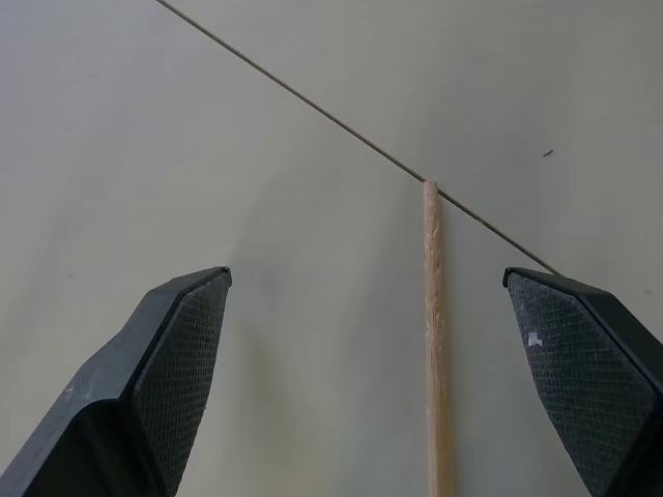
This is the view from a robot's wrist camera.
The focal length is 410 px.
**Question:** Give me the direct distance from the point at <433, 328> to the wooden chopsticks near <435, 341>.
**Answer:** about 0.4 cm

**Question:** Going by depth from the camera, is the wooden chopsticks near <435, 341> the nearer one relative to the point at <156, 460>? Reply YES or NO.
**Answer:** NO

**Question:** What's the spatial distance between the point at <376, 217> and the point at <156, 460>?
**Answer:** about 9.1 cm

